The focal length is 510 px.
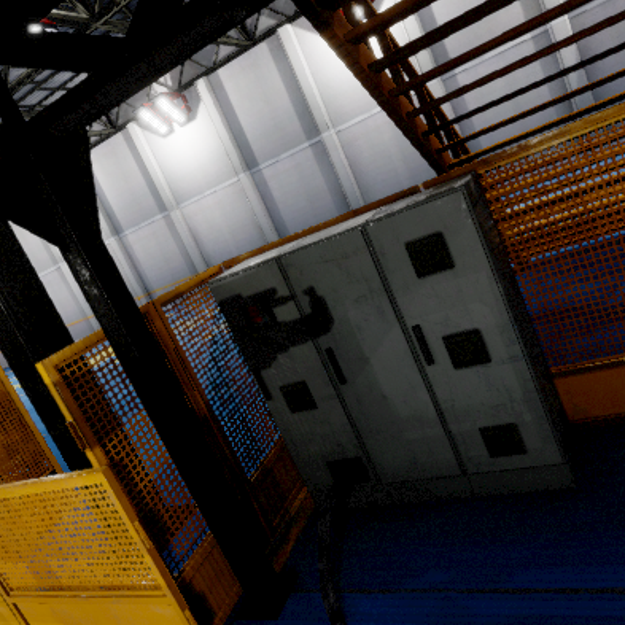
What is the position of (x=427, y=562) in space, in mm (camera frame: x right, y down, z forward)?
(770, 1650, 3475)

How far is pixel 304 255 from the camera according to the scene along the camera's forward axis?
11.7ft

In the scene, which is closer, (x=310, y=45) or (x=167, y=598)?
(x=167, y=598)

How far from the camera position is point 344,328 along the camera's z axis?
3674 millimetres

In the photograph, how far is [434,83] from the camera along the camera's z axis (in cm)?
1608

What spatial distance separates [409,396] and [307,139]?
16.7m

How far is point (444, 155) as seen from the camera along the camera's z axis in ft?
17.0

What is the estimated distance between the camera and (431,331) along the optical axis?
134 inches

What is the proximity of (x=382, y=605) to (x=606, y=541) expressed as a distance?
1.41m

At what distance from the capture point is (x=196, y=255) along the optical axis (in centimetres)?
2254

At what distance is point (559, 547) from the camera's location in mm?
3121

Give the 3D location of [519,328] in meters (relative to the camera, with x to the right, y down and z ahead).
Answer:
(1.34, 0.09, 3.25)

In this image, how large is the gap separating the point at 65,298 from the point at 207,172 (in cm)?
1179

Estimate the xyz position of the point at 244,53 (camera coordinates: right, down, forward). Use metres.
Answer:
(-2.51, -9.64, 18.38)

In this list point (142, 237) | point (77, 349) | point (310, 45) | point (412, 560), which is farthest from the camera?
point (142, 237)

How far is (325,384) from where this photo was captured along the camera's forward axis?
3933mm

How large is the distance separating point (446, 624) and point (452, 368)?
1488mm

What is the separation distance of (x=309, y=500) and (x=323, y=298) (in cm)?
211

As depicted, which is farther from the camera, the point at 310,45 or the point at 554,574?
the point at 310,45

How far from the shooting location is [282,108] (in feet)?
61.2

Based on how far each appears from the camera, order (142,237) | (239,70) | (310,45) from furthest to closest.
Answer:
(142,237), (239,70), (310,45)

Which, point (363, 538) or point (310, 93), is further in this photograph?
point (310, 93)

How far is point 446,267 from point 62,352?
2.46 meters
